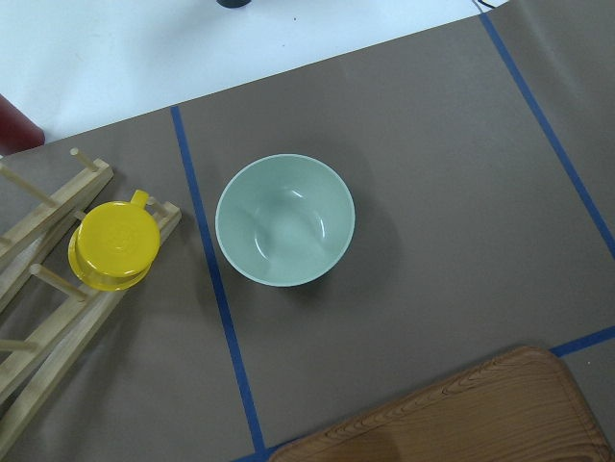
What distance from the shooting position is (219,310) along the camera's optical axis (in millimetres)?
463

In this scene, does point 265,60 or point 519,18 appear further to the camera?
point 265,60

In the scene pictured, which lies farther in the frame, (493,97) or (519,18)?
(519,18)

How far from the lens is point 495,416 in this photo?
0.406 meters

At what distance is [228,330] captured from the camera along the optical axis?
456 millimetres

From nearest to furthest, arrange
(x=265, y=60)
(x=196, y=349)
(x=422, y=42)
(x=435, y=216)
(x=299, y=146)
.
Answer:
(x=196, y=349) → (x=435, y=216) → (x=299, y=146) → (x=422, y=42) → (x=265, y=60)

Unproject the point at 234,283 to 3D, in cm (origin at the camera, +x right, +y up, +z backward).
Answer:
(-7.7, -5.2, -47.1)

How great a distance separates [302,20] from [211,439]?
60.7cm

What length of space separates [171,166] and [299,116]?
0.161 meters

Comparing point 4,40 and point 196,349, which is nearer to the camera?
point 196,349

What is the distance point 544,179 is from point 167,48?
0.570 meters

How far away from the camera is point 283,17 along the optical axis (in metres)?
0.706

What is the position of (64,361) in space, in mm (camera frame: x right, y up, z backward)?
(-239, -126, -439)

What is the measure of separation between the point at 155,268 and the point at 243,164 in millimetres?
152

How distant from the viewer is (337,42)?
681 millimetres

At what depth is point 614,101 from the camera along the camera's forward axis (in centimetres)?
51.1

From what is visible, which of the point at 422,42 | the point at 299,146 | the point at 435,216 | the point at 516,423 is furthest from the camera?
the point at 422,42

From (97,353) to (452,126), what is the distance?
1.498 ft

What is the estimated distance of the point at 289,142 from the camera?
0.521 meters

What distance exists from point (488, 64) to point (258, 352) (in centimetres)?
42.9

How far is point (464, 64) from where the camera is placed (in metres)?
0.540

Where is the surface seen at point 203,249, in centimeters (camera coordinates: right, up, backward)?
(-11.4, -1.7, -48.5)

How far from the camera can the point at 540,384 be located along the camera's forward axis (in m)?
0.414
